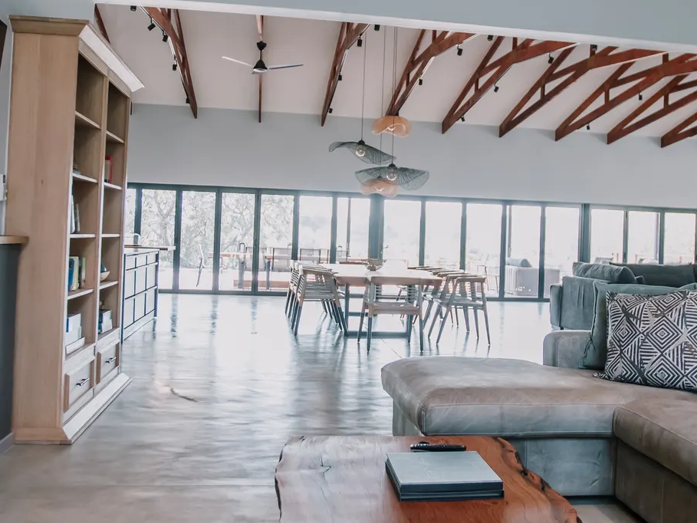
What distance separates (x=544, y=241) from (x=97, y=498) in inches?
430

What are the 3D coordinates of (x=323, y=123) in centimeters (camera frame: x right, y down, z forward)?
(-40, -232, 1201)

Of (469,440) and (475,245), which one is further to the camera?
(475,245)

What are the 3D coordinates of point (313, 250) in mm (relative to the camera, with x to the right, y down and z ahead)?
(-562, -208, 12320)

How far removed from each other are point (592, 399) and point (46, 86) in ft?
9.75

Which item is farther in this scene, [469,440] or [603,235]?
[603,235]

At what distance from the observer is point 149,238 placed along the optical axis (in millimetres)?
11705

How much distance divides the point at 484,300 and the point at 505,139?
535 cm

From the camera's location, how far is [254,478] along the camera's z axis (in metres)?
3.15

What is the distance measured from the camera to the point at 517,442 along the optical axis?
286cm

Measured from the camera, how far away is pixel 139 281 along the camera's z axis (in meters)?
7.40

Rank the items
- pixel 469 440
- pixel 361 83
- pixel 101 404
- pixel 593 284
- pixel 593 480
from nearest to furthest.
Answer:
pixel 469 440 → pixel 593 480 → pixel 101 404 → pixel 593 284 → pixel 361 83

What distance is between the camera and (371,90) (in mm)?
11271

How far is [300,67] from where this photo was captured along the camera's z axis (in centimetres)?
1031

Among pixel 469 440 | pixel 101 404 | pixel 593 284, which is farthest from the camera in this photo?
pixel 593 284

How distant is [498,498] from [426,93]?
9.96m

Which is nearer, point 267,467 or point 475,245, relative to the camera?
point 267,467

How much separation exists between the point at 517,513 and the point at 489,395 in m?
1.03

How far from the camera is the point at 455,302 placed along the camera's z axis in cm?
749

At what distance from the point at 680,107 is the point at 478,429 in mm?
10375

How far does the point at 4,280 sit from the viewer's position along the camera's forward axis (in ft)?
11.3

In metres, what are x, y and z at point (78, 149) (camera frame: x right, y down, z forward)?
(-1.55, -0.65, 4.21)

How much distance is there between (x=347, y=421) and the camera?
4130 millimetres
